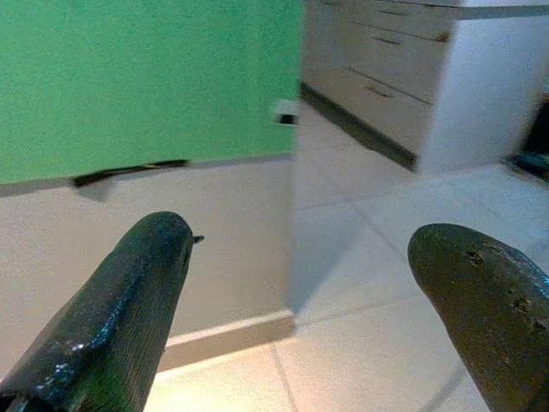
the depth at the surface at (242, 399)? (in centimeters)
~81.0 centimetres.

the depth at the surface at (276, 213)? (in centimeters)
~74.1 centimetres.

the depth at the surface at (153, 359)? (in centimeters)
~7.7 centimetres.

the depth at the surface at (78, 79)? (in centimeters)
~50.4 centimetres.

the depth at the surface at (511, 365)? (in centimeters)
~6.7 centimetres.

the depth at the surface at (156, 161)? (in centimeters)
~60.3 centimetres.

